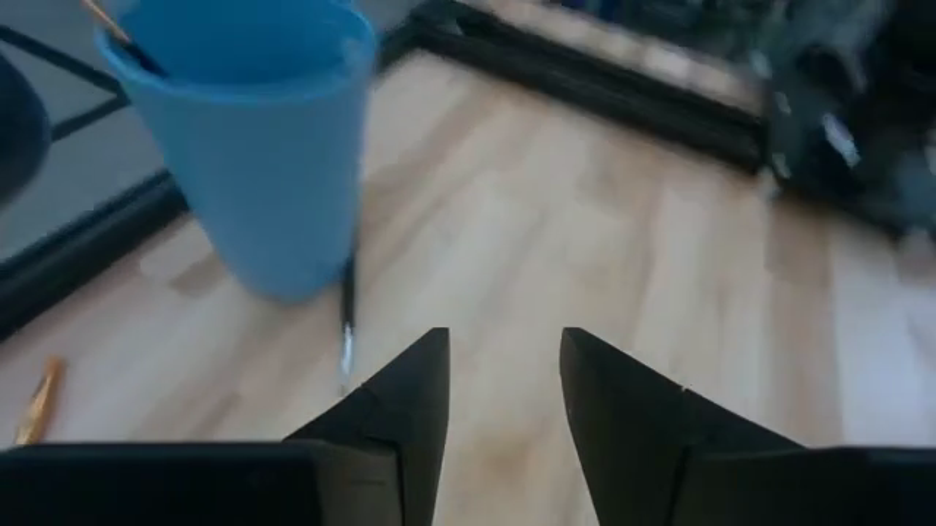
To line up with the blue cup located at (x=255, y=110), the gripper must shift left.
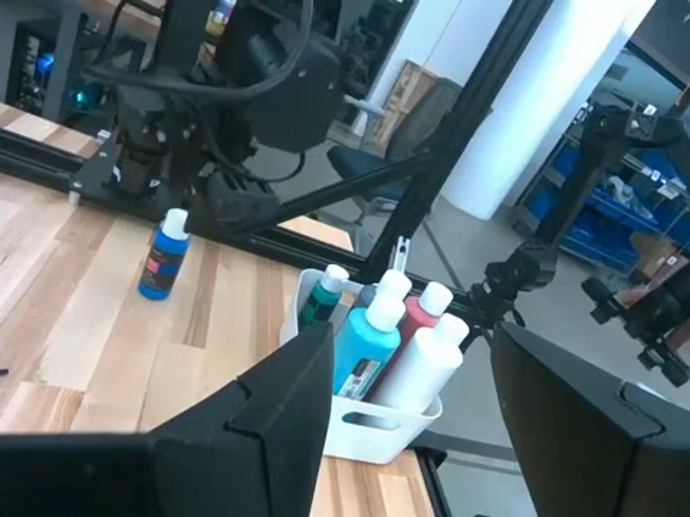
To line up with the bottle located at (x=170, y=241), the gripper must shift left.
